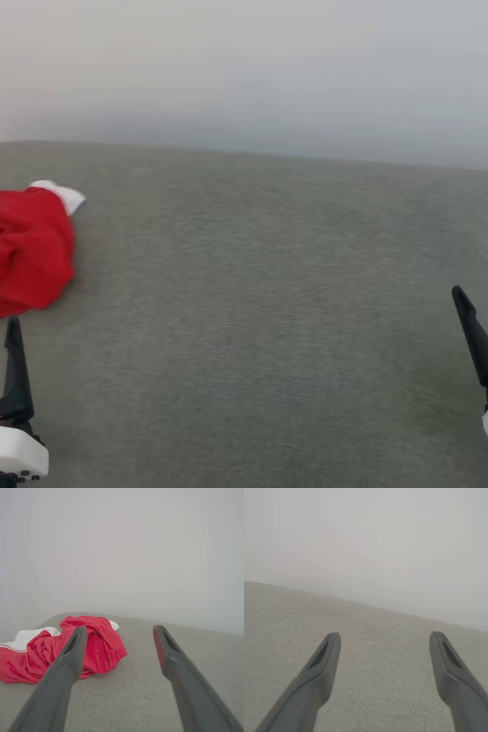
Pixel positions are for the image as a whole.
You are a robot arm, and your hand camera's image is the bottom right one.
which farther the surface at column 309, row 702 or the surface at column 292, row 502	The surface at column 292, row 502
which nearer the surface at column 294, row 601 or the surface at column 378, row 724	The surface at column 378, row 724
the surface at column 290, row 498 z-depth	23.9in
